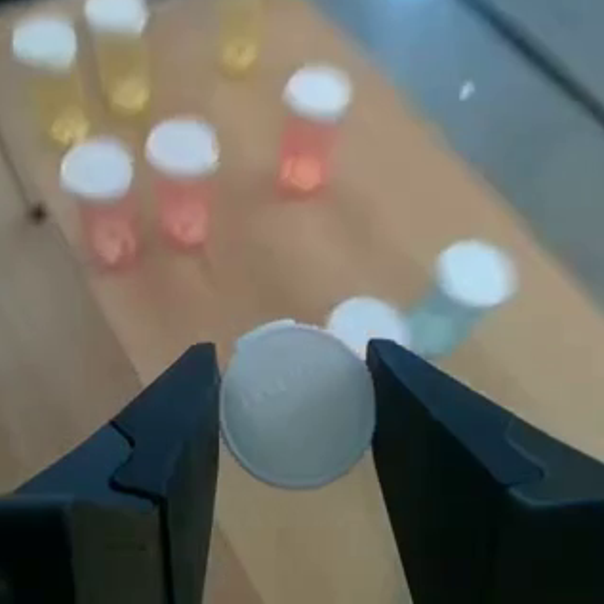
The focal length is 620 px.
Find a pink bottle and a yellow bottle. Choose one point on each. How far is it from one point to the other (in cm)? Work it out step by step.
Pink bottle: pixel (317, 92), depth ≈ 25.6 cm
Yellow bottle: pixel (46, 40), depth ≈ 26.3 cm
Offset across the image ≈ 11.7 cm
Depth offset = 26.3 − 25.6 = 0.7 cm
Straight-line distance = √(offset across the image² + depth offset²) = √(11.7² + 0.7²) = 11.7 cm
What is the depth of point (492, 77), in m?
1.779
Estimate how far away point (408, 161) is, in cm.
32.2
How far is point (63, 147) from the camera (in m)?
0.309
